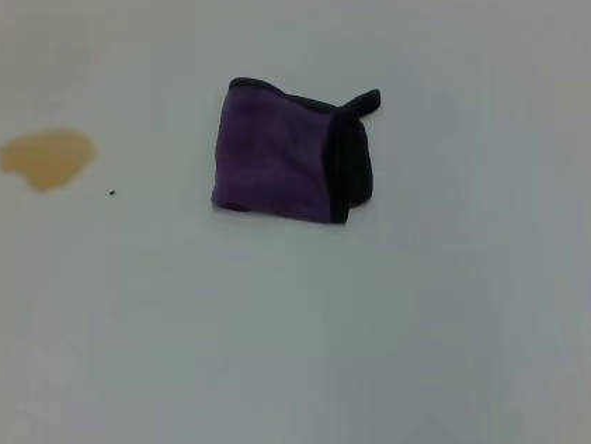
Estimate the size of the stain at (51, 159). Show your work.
True size ≈ 6.5 cm
Edges: (2, 170), (94, 151)
Size in the image = √((94 - 2)² + (170 - 151)²) = 94 px
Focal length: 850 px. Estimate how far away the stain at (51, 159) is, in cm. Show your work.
Depth = focal length × true size / size in the image = 850 × 6.5 / 94 = 58.8 cm
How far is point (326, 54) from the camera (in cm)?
67.9
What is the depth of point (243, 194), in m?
0.585
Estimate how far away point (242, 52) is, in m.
0.677
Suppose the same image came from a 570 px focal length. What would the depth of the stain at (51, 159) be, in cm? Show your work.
Depth = focal length × true size / size in the image = 570 × 6.5 / 94 = 39.4 cm
